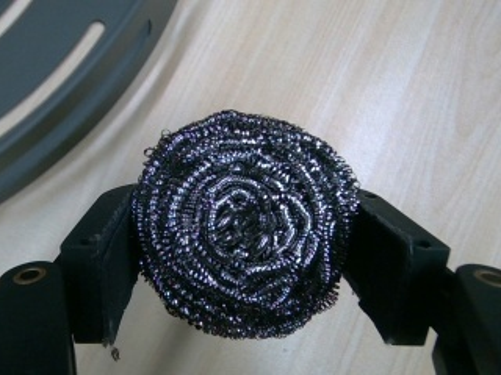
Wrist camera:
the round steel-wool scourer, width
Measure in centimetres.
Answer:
Around 5.4 cm across.
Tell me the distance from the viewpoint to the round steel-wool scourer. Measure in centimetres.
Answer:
Depth: 8.0 cm.
